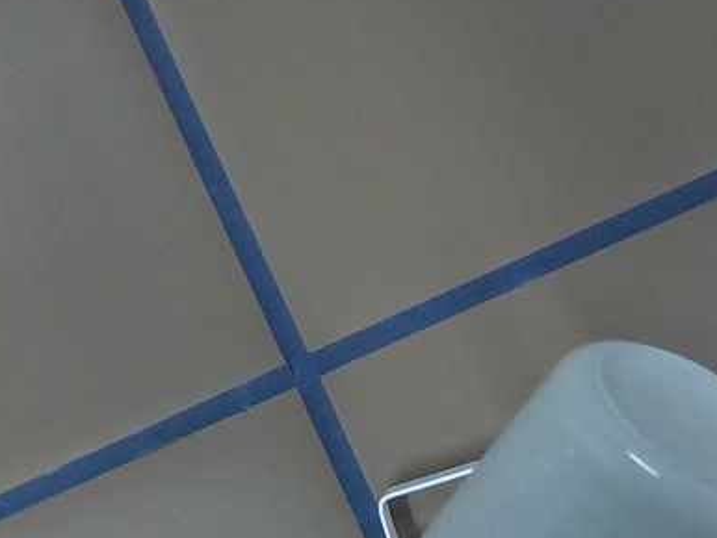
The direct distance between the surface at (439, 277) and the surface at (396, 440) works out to 2.6 inches.
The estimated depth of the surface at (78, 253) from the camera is 14.2 inches.
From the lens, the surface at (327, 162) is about 13.7 inches away.
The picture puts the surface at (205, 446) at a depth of 13.7 inches.
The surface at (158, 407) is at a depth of 13.9 inches.
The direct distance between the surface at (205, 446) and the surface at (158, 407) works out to 1.0 inches.
